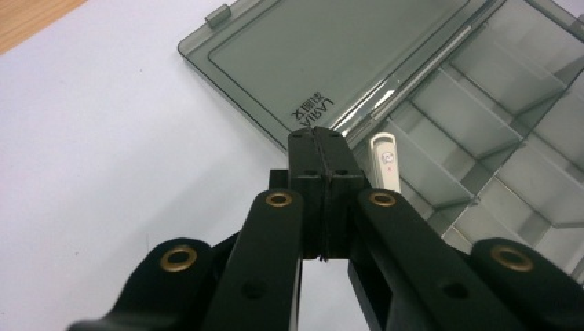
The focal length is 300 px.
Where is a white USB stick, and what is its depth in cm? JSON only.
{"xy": [382, 142], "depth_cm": 16.6}
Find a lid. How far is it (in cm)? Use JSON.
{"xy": [309, 59], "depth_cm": 22.1}
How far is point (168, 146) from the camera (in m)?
0.20
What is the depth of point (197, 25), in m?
0.23
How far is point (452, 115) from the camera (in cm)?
19.4
